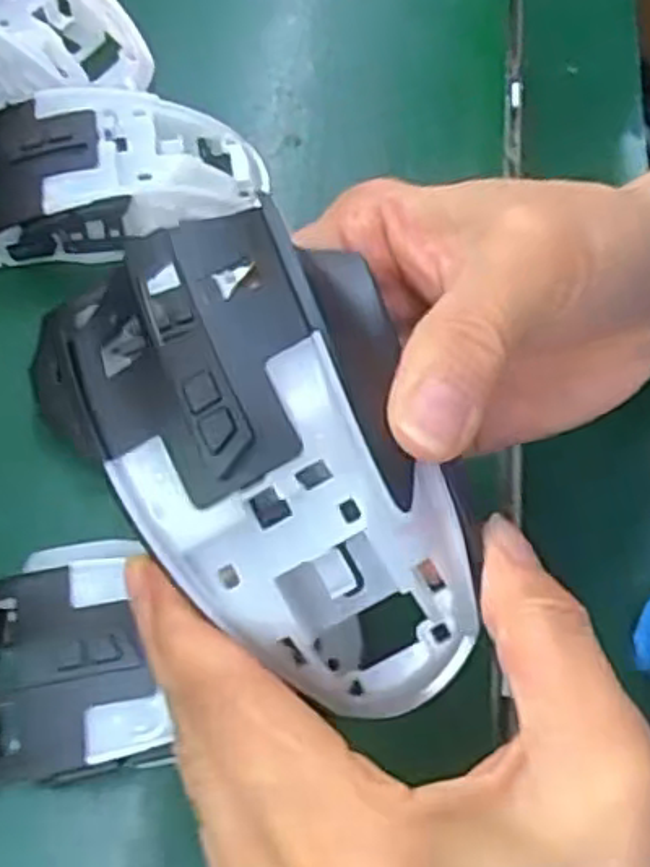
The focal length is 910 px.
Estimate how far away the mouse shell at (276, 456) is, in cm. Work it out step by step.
Opposite edges: (186, 222), (360, 720)
Actual size ≈ 11.6 cm
Apparent size = √((360 − 186)² + (720 − 222)²) = 528 px
Depth = focal length × actual size / apparent size = 910 × 11.6 / 528 = 20.0 cm
